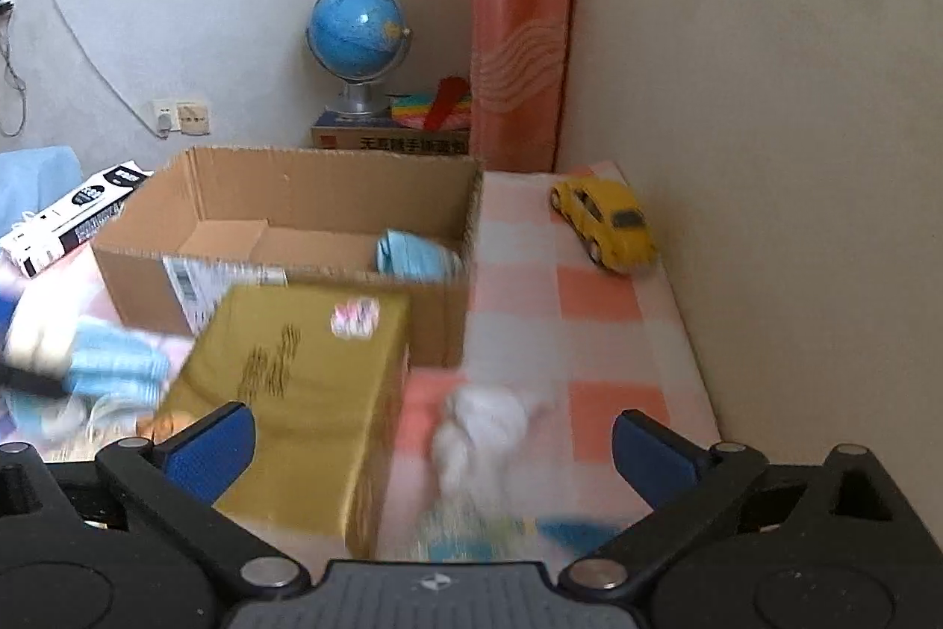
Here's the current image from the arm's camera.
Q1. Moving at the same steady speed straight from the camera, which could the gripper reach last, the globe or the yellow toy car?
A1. the globe

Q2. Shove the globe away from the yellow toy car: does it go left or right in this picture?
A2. left

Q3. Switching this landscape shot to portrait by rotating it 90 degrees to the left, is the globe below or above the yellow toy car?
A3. below

